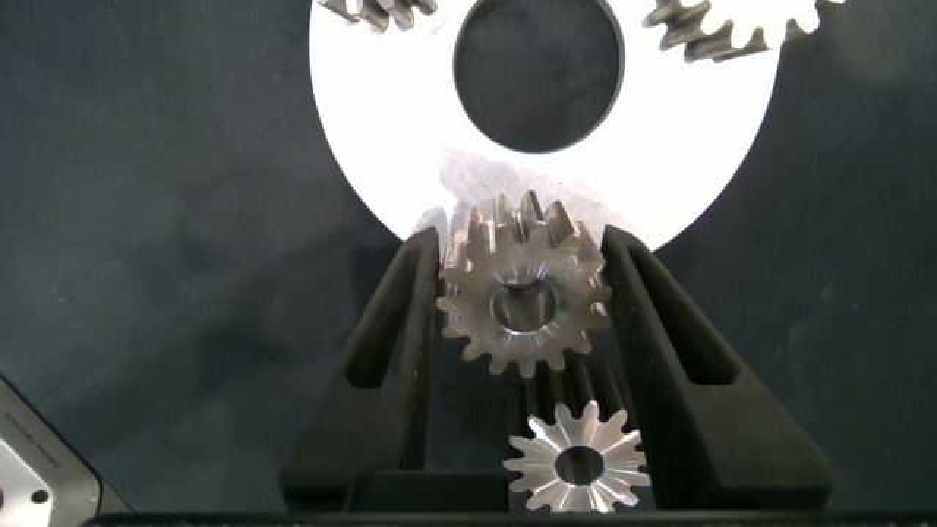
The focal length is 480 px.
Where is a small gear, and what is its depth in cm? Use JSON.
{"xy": [524, 297], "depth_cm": 11.1}
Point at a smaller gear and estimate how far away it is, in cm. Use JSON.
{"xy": [580, 463], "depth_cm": 15.7}
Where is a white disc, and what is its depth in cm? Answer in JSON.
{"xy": [641, 174], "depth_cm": 14.8}
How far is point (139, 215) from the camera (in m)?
0.170
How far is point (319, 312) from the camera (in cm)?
17.7
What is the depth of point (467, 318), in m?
0.109
